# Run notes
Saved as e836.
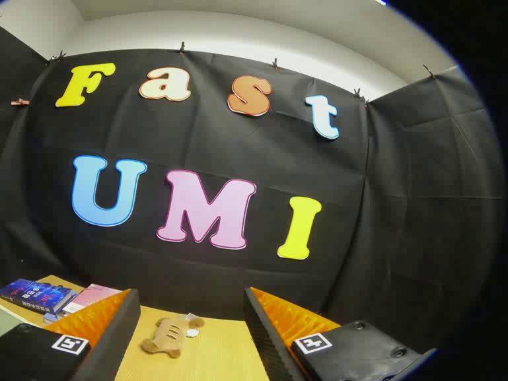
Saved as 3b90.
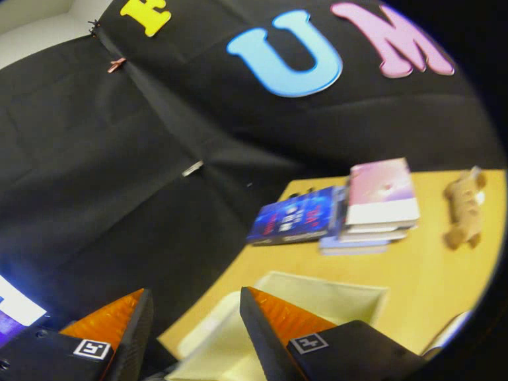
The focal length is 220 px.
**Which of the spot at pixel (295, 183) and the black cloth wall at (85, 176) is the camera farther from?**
spot at pixel (295, 183)

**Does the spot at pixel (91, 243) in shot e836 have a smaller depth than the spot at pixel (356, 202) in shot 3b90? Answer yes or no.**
no

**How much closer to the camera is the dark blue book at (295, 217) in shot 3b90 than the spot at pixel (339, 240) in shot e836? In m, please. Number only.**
0.375

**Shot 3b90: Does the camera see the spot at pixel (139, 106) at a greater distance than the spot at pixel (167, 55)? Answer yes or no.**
yes

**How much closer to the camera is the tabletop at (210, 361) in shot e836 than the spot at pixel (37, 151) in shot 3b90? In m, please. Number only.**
0.074

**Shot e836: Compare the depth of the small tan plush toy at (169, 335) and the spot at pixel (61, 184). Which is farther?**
spot at pixel (61, 184)

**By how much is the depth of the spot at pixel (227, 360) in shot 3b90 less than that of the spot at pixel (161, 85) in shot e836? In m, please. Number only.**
0.582

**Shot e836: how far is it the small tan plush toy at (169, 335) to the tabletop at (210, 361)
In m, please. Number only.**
0.150

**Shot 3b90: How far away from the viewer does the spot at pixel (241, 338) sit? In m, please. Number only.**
0.262

